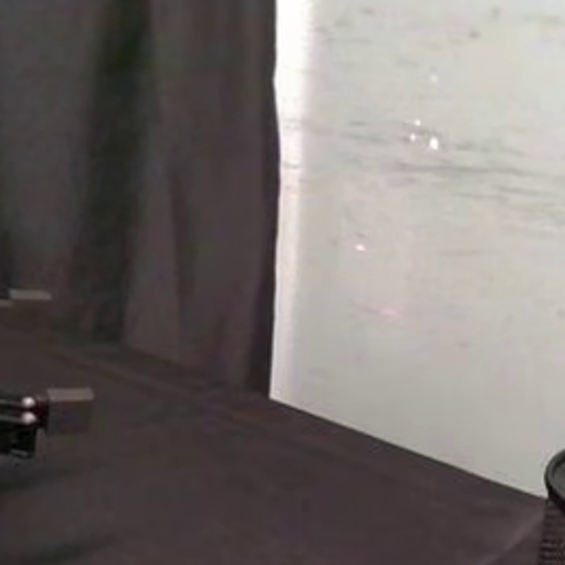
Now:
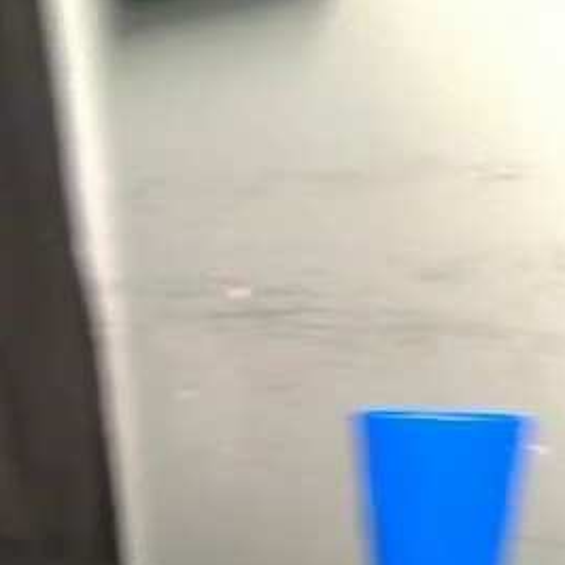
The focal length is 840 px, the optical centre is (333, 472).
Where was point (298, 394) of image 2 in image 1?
[478, 261]
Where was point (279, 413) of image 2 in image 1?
[453, 279]
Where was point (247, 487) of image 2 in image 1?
[405, 353]
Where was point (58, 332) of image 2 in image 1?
[240, 164]
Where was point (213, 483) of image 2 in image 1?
[370, 344]
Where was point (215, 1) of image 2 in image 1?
out of view
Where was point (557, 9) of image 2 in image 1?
out of view
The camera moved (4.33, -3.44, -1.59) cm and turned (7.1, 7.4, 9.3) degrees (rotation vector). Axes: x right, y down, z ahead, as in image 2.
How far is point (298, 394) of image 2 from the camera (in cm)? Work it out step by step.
Match in image 1: (478, 261)
Lens distortion: small
Without the rotation = (478, 261) rotated by (-7.1, -7.4, -9.3) degrees = (340, 359)
Parallax in x = 340 − 298 = 42 px
Pixels from centre = 340 − 333 = 7 px
Depth = (focal length × move right − pixels from centre × move ahead) / parallax = (840 × 4.33 − 7 × (-1.59)) / 42 = (3637.2 − (-11.13)) / 42 = 3648.33 / 42 = 86.9 cm
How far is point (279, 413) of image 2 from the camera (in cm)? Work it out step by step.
Match in image 1: (453, 279)
Lens distortion: small
Without the rotation = (453, 279) rotated by (-7.1, -7.4, -9.3) degrees = (319, 379)
Parallax in x = 319 − 279 = 40 px
Pixels from centre = 319 − 333 = -14 px
Depth = (focal length × move right − pixels from centre × move ahead) / parallax = (840 × 4.33 − (-14) × (-1.59)) / 40 = (3637.2 − 22.26) / 40 = 3614.94 / 40 = 90.4 cm
